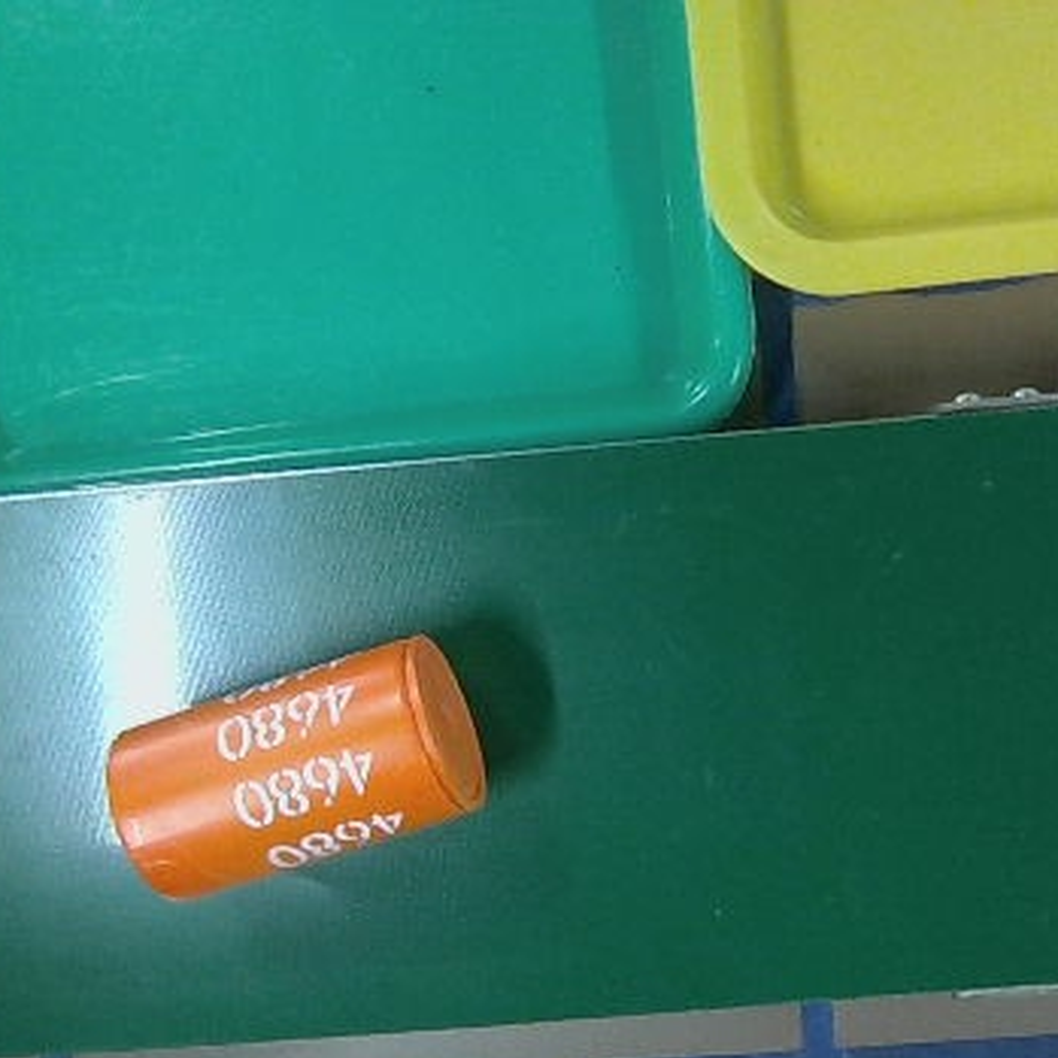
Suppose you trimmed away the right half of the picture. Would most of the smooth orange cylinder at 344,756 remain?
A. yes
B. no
A
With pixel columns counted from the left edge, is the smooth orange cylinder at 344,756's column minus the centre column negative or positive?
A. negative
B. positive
A
